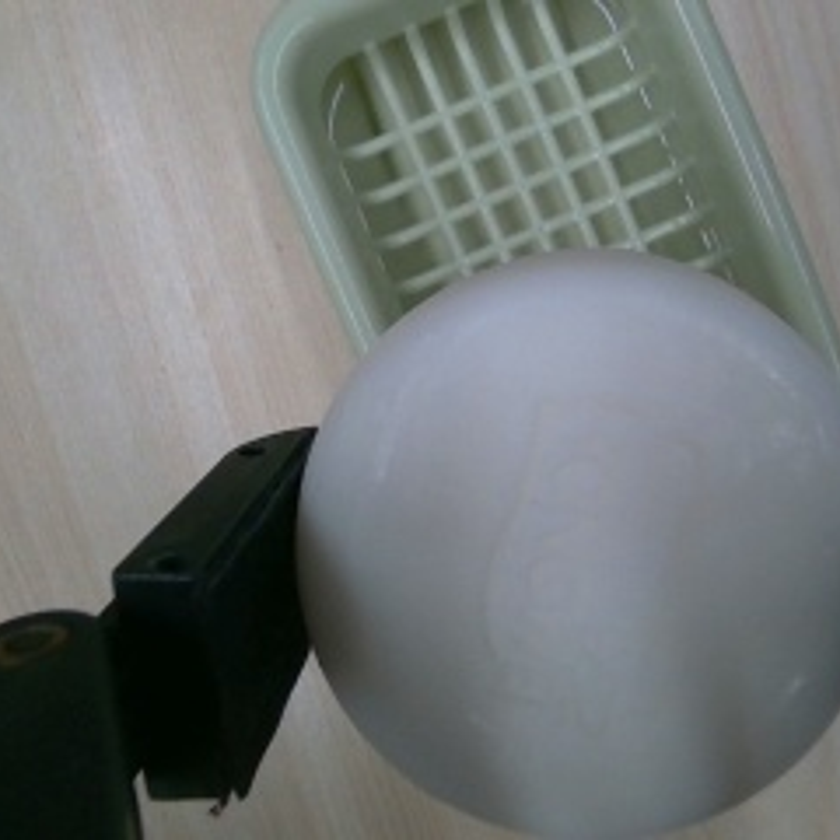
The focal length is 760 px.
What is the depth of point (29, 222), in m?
0.173
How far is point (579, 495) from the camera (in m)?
0.069
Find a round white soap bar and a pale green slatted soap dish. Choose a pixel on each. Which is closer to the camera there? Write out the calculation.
Round white soap bar: at (596, 505), depth: about 6.9 cm
Pale green slatted soap dish: at (498, 131), depth: about 15.9 cm
Comparison: 6.9 < 15.9
Closer to the camera: round white soap bar
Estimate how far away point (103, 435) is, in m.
0.176
